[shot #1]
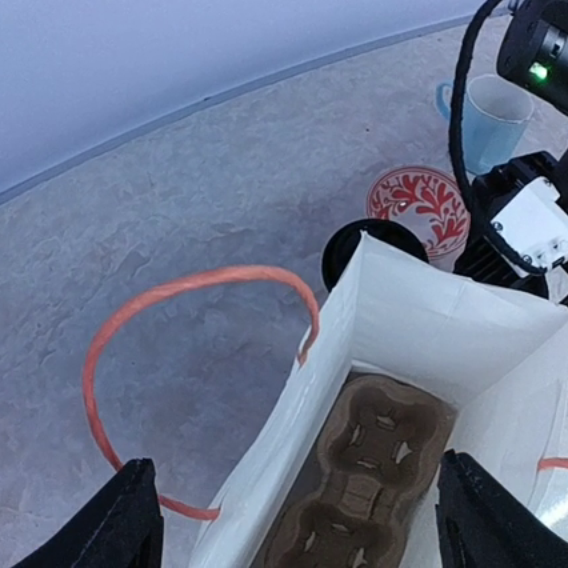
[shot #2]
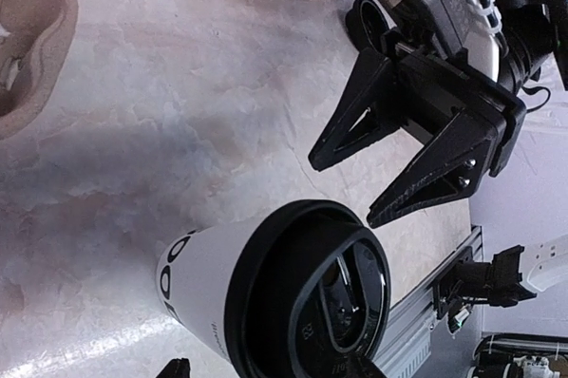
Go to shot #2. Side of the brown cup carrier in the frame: left.
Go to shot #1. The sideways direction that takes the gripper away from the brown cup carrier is left.
